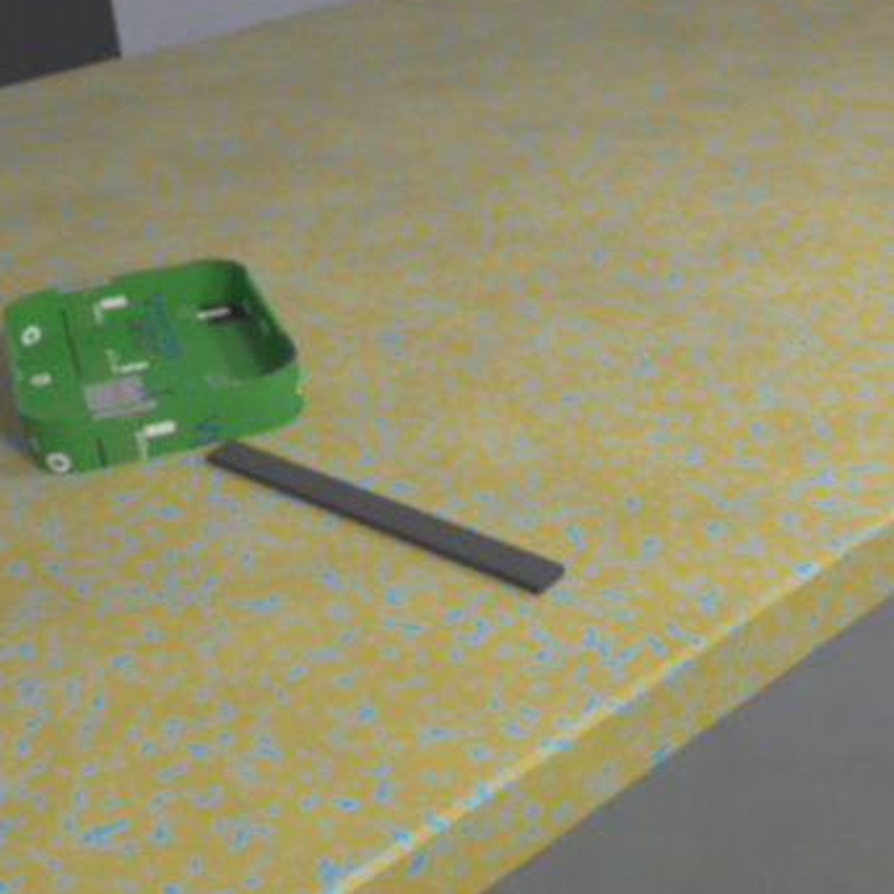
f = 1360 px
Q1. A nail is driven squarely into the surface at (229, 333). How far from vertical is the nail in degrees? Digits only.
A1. 0

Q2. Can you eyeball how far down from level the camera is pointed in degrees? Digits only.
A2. 29

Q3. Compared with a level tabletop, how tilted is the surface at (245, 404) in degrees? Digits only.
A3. 90

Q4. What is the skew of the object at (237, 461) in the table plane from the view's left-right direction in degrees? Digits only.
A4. 39

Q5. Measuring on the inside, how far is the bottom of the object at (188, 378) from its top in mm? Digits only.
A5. 18

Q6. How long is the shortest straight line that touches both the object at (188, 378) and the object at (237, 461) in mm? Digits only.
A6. 5

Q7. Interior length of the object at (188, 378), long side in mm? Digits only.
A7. 111

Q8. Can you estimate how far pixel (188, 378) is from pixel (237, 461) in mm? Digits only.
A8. 69

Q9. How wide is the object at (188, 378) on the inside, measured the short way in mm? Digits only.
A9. 88

